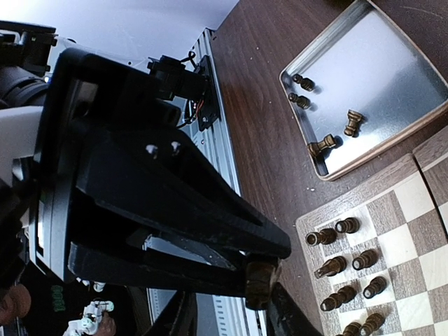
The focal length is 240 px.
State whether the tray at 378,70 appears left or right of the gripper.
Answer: I'm going with right.
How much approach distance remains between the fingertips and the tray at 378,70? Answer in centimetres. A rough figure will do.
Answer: Something like 17cm.
